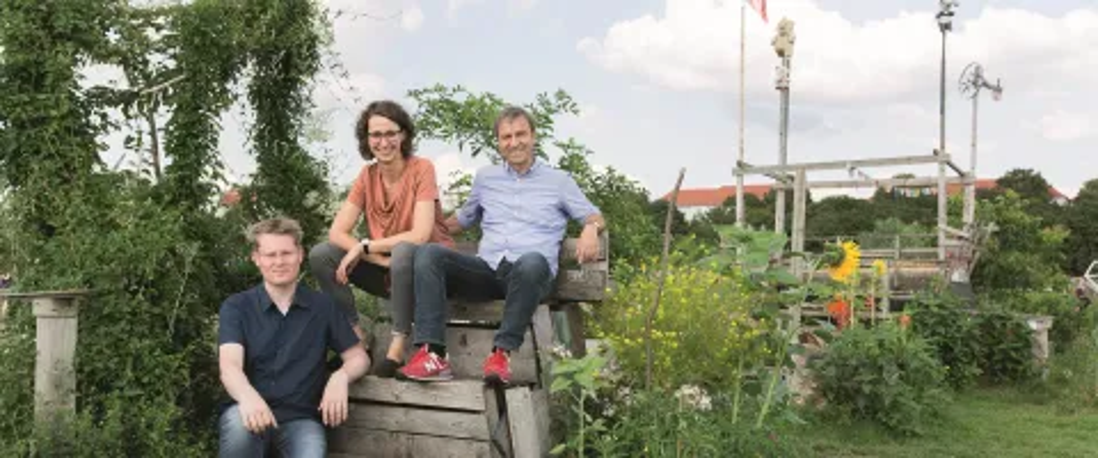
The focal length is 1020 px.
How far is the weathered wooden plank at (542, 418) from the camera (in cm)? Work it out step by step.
Opposite edges: (539, 387), (549, 457)
Actual span ≈ 26.7 cm
Span in the image = √((549 − 539)² + (457 − 387)²) = 71 px
Distance from the camera = focal length × actual span ÷ span in the image = 1020 × 26.7 ÷ 71 = 383.6 cm
